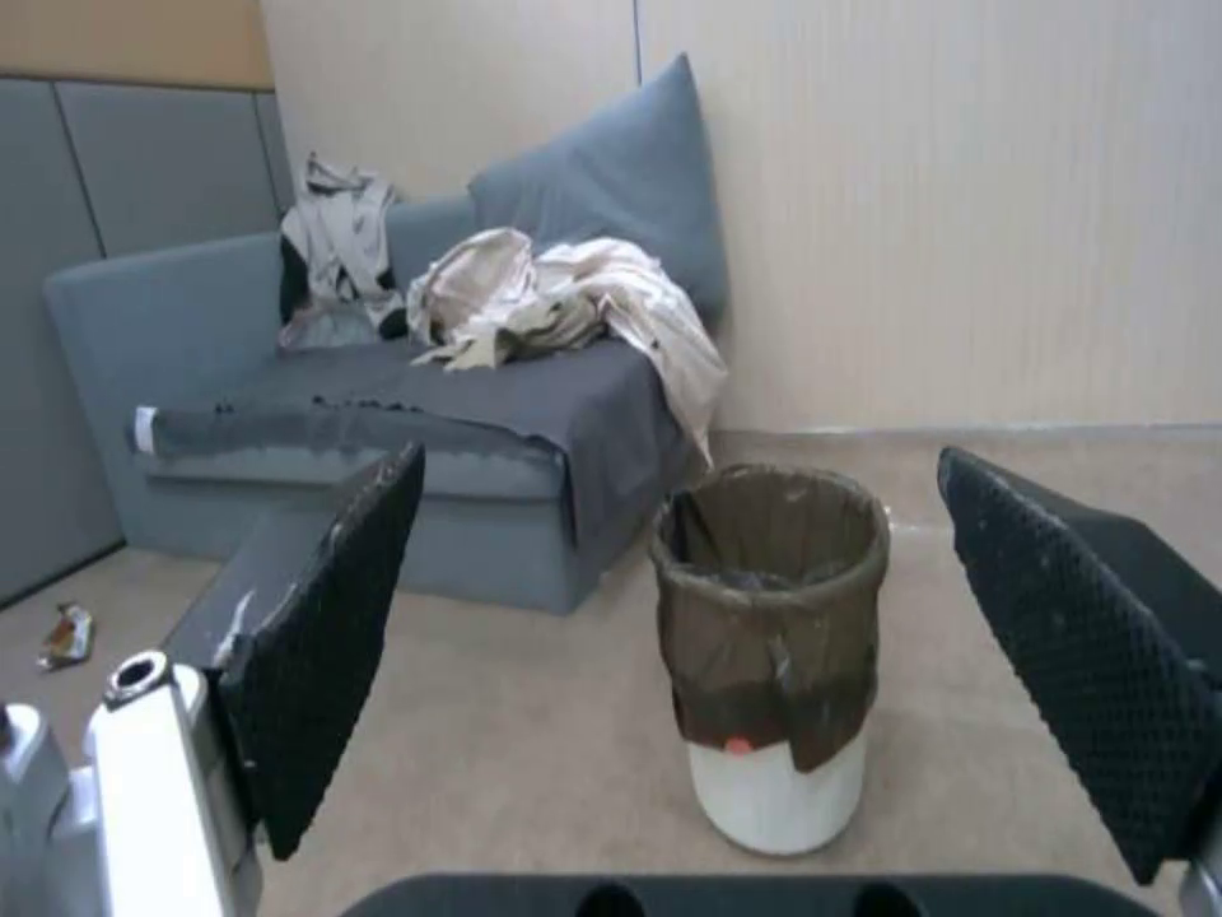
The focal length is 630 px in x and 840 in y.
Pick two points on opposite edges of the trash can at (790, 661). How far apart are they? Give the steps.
Physical size: about 20.7 cm
Edge pixels: (661, 650), (876, 669)
Size in pixels = sqrt((876 - 661)^2 + (669 - 650)^2) = 216 px
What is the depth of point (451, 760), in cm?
82.0
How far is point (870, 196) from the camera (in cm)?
139.8
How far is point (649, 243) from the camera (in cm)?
143.9
